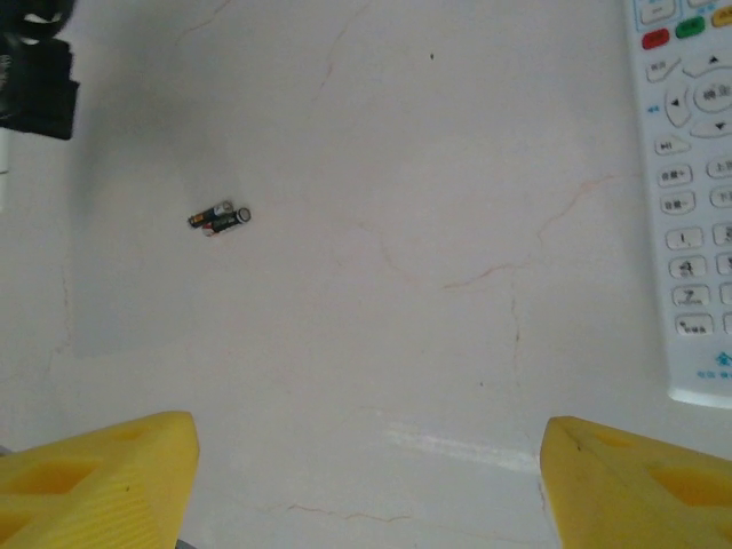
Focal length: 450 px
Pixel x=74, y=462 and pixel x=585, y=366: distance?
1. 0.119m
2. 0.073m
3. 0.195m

3

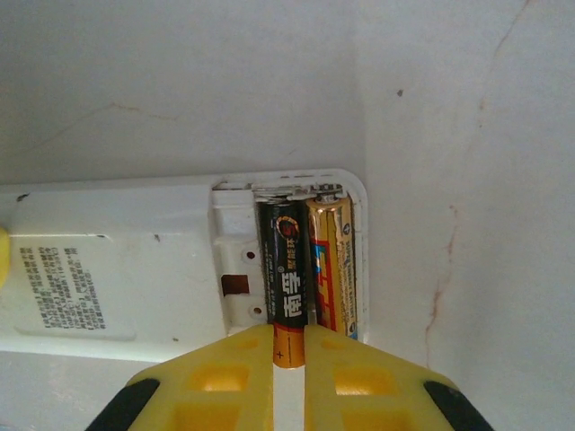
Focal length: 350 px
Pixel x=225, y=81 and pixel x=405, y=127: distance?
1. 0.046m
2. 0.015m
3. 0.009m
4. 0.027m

1

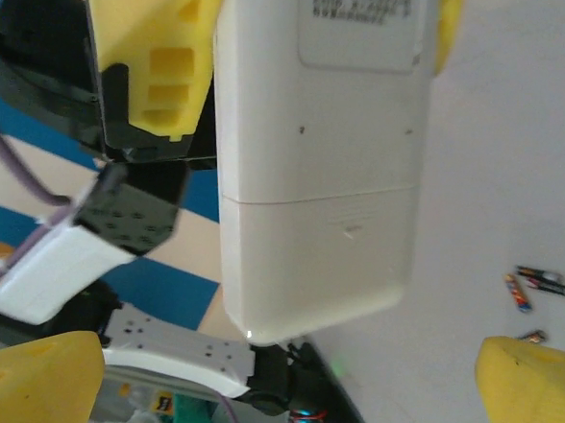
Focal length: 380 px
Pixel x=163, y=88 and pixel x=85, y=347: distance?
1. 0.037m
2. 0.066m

2

